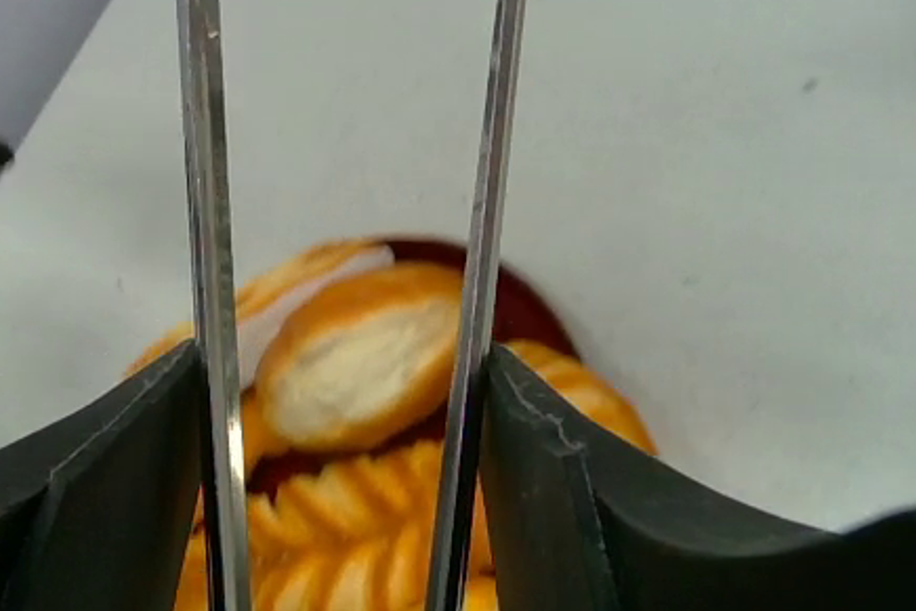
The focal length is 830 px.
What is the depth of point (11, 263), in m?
0.78
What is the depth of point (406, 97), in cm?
63.0
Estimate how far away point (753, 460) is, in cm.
41.4
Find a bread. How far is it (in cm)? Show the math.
Location: (358, 368)
Edge pixels: (359, 276), (359, 450)
Apparent size = 450 - 276 = 174 px
True size: about 9.9 cm
Distance = focal length * true size / apparent size = 830 * 9.9 / 174 = 47.2 cm
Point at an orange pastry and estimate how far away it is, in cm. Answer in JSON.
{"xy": [568, 374], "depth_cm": 41.5}
